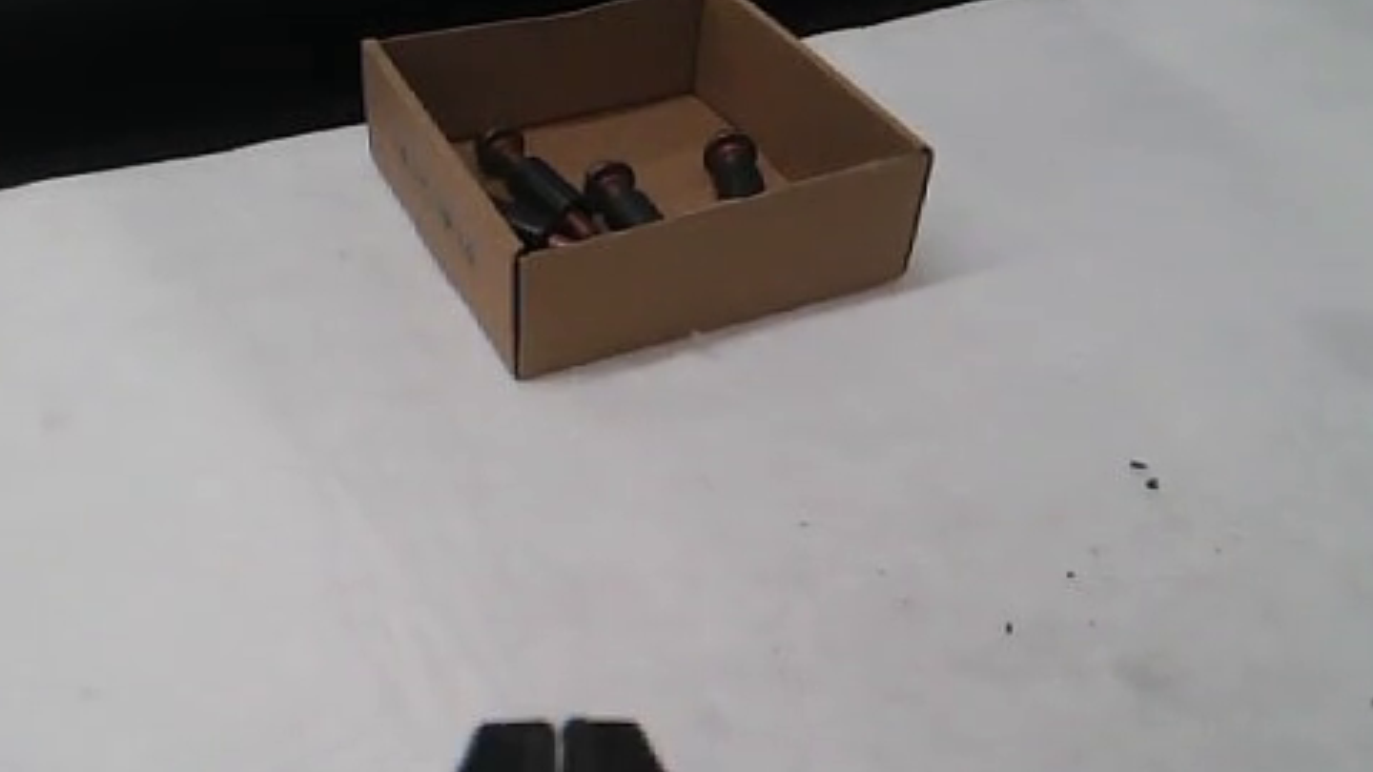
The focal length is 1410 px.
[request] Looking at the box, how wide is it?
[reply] 16.8 centimeters
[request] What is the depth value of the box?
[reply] 45.7 centimeters
